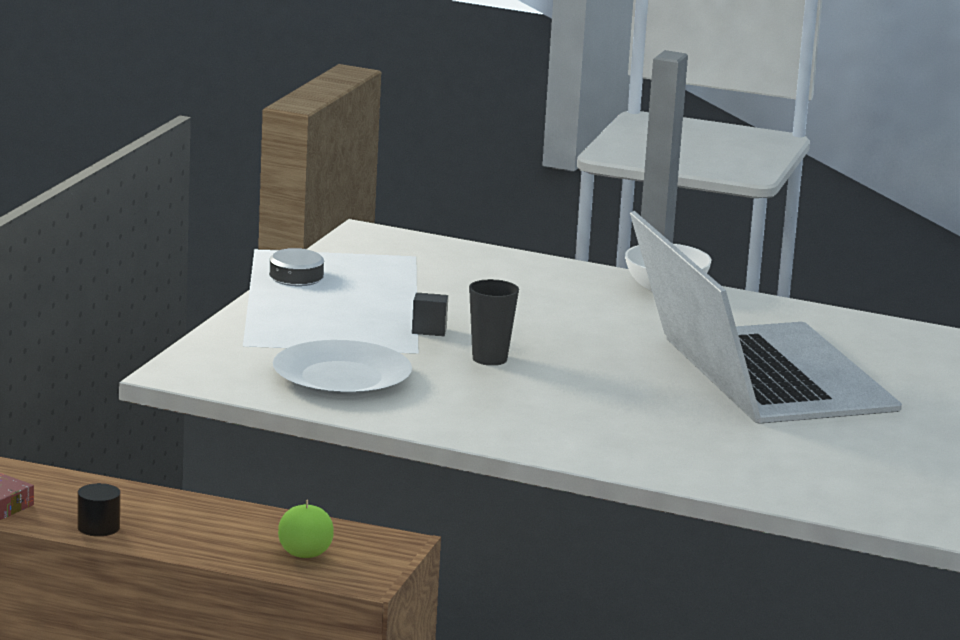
Q1. What is the depth value of the laptop at 773,352?
[a] 15 feet
[b] 3 feet
[c] 7 feet
[d] 2 feet
A1. [a]

Q2. what depth is the block at 430,314 at
[a] 15 feet
[b] 25 feet
A2. [a]

Q3. I want to know how far the plate at 342,366 is from the camera.
[a] 15 feet
[b] 8 feet
A3. [a]

Q4. For the log: distance between the laptop at 773,352 and the plate at 342,366? I need it in feet. Roughly is fine.
A4. 2 feet

